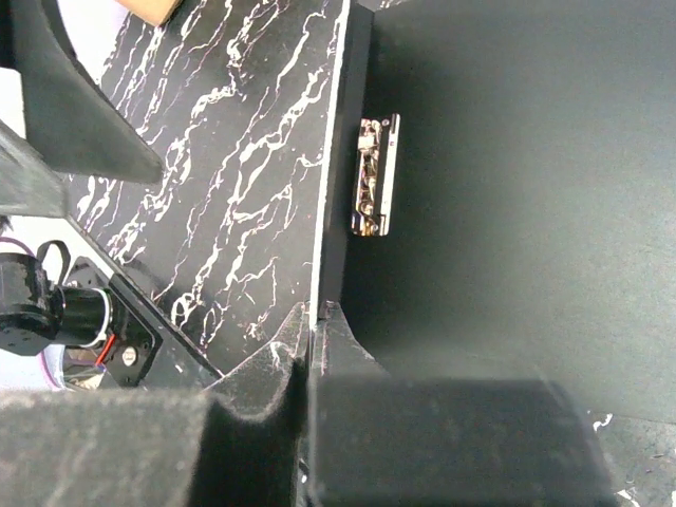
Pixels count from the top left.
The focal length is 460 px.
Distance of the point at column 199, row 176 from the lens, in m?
0.48m.

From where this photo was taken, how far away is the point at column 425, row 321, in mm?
It's about 322mm away.

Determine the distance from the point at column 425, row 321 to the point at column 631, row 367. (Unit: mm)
Straight line: 125mm.

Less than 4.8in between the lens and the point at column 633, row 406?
no

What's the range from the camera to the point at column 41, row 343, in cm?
The point at column 41, row 343 sits about 44cm away.

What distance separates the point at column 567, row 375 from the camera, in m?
0.27m.

